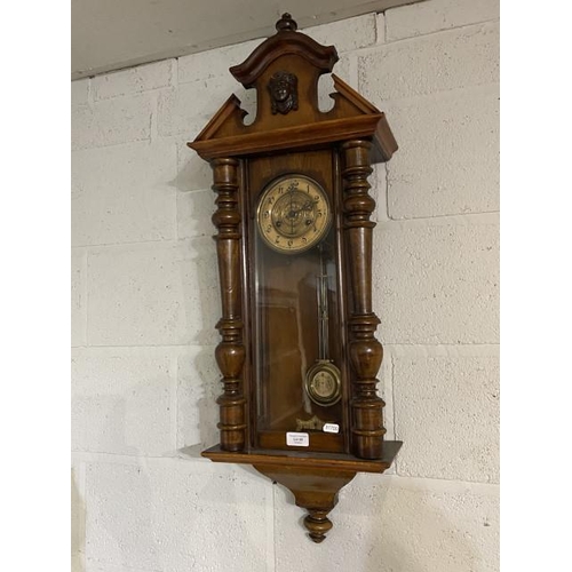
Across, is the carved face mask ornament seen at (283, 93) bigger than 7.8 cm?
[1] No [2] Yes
[1]

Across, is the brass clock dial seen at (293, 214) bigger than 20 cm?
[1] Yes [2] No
[2]

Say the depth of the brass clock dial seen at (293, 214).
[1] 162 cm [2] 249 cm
[1]

